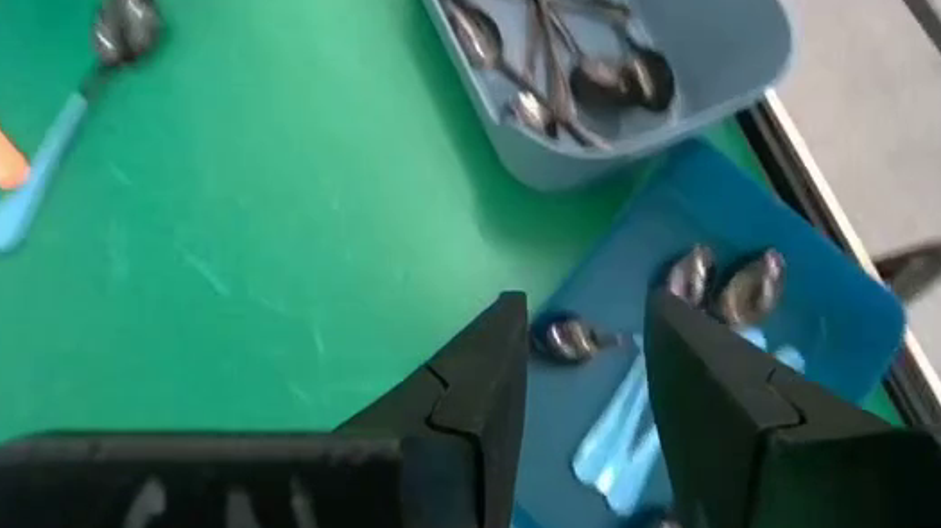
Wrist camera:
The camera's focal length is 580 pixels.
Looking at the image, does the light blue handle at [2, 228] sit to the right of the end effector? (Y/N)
N
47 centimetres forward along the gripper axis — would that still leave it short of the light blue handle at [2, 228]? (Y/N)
N
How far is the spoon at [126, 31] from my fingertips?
about 41.8 centimetres
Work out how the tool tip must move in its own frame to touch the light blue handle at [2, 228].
33.8 centimetres to the left, then 7.5 centimetres down, then 24.0 centimetres forward
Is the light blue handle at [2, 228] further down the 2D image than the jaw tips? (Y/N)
N
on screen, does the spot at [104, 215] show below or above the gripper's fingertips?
above
